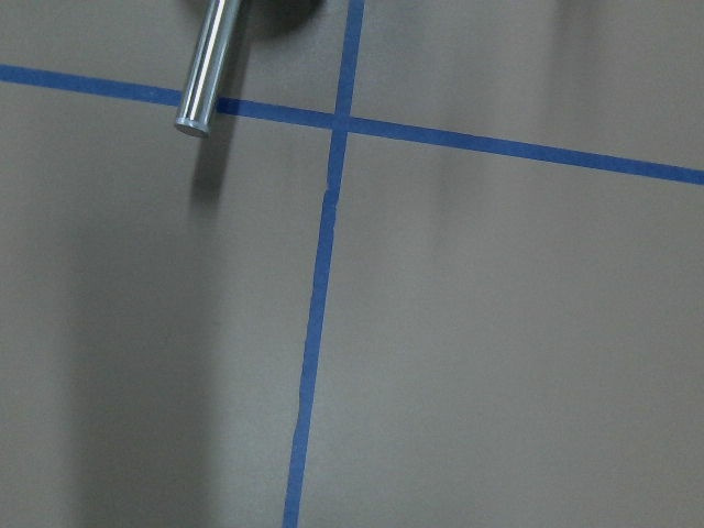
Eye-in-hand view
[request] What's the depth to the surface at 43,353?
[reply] Approx. 31.5 cm
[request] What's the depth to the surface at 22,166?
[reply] Approx. 30.7 cm
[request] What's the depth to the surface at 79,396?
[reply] Approx. 31.9 cm
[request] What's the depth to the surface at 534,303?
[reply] Approx. 34.7 cm
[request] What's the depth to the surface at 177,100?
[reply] Approx. 31.4 cm
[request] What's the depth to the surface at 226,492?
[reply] Approx. 33.3 cm
